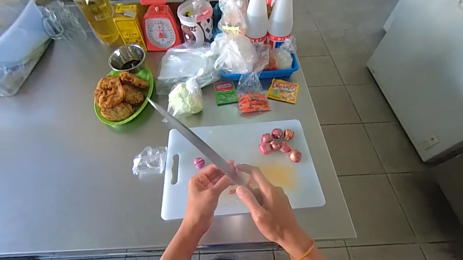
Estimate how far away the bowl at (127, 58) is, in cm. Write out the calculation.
Endpoints: (108, 58), (145, 58)
Real span ≈ 11.6 cm
Span in pixels = 145 - 108 = 37 px
Focal length ≈ 210 px
Depth = focal length · real span / span in pixels = 210 · 11.6 / 37 = 65.8 cm
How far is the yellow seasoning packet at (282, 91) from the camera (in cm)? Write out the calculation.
Endpoints: (267, 90), (297, 97)
Real span ≈ 9.3 cm
Span in pixels = √((297 - 267)² + (97 - 90)²) = 31 px
Depth = focal length · real span / span in pixels = 210 · 9.3 / 31 = 63.0 cm
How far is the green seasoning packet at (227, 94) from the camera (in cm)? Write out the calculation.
Endpoints: (223, 81), (227, 104)
Real span ≈ 7.1 cm
Span in pixels = √((227 - 223)² + (104 - 81)²) = 23 px
Depth = focal length · real span / span in pixels = 210 · 7.1 / 23 = 64.8 cm
